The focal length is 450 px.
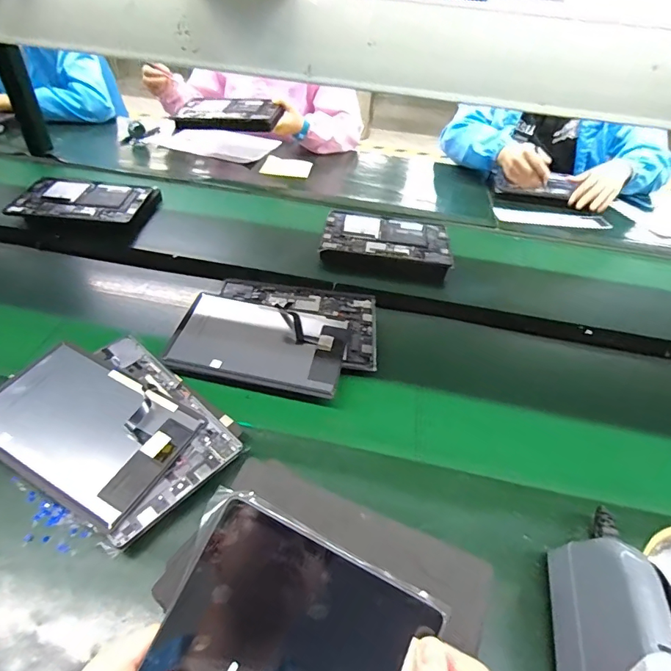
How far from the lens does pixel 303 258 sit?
1261 mm

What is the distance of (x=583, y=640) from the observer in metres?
0.394

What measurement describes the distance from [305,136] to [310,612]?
1181 mm

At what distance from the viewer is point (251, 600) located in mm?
298

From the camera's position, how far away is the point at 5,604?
0.410 m

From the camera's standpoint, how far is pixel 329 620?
0.297 metres

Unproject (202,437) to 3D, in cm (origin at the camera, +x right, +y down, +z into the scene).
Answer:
(-16.1, 12.4, 52.8)

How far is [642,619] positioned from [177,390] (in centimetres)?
51.2

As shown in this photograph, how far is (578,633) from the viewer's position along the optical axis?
401 mm

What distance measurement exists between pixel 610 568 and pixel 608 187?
0.956 metres

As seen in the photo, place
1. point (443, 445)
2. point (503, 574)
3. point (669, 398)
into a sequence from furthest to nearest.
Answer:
point (669, 398) → point (443, 445) → point (503, 574)

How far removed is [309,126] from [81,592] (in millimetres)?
1142

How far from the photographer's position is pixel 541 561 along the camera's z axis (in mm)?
488

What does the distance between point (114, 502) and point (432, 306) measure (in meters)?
0.579

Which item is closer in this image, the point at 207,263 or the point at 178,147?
the point at 207,263

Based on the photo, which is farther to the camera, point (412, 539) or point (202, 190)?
point (202, 190)

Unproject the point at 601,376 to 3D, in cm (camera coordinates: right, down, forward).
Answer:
(47.4, 7.4, 83.3)

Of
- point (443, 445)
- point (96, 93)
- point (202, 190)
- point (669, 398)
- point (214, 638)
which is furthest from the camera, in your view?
point (96, 93)

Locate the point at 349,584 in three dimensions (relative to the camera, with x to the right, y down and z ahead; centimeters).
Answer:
(0.9, 17.1, 30.3)

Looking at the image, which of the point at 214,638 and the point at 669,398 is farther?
the point at 669,398

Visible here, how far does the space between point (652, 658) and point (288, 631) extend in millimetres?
257

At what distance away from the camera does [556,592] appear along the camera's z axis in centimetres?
45.4

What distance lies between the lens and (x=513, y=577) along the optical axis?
47.8 centimetres
